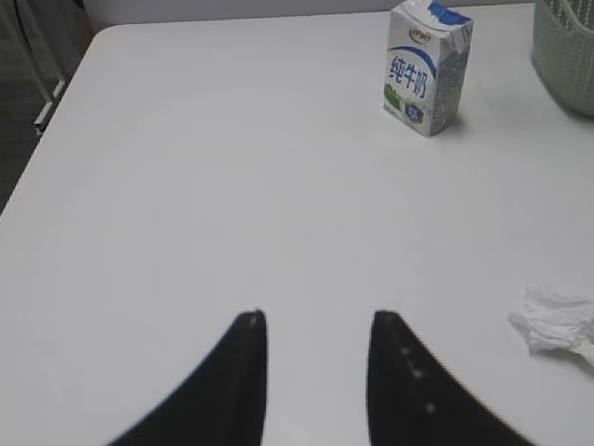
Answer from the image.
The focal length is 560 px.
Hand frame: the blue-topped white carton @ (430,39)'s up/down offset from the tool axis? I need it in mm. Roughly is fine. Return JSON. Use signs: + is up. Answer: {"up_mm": 39}
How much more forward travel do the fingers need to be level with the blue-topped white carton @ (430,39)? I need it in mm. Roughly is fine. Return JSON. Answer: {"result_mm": 374}
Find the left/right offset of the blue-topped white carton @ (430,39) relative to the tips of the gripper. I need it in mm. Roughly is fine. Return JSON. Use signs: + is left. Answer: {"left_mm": -95}
